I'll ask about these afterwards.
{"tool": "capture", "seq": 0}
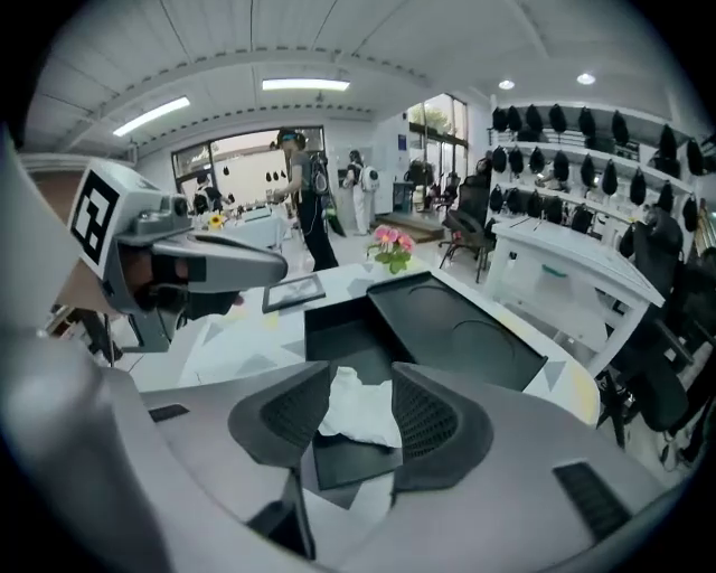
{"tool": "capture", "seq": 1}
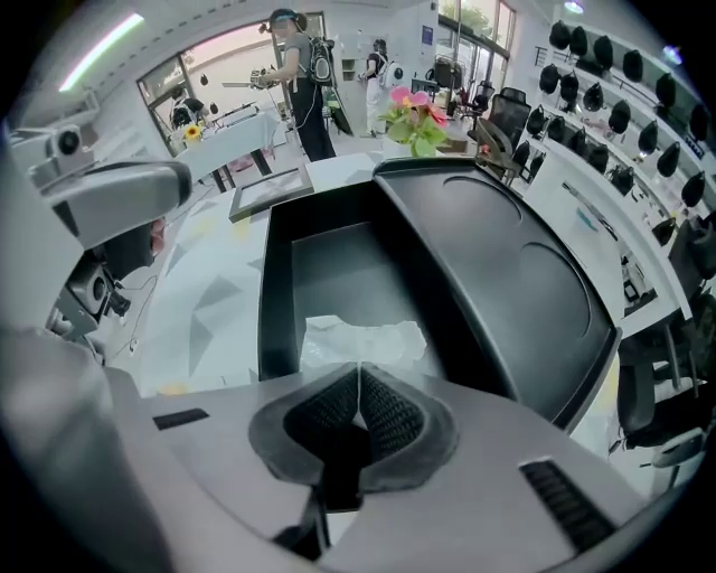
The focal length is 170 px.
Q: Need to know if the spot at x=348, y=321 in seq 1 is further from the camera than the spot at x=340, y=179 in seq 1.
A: no
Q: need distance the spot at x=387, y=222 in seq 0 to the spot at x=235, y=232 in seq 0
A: Somewhere around 3.029 m.
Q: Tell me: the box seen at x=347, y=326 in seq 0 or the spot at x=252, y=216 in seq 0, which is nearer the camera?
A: The closer one is the box seen at x=347, y=326 in seq 0.
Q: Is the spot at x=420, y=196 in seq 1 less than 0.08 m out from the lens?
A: no
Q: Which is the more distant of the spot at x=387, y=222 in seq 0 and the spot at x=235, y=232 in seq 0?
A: the spot at x=387, y=222 in seq 0
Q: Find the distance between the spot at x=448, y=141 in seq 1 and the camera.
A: I'd estimate 1.791 m.
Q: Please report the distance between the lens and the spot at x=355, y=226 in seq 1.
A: About 0.211 m.
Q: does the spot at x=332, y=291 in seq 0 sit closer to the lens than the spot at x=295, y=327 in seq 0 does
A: no
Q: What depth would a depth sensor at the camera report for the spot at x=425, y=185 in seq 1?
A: It's roughly 0.146 m from the lens.
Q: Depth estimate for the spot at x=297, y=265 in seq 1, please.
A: 0.189 m.
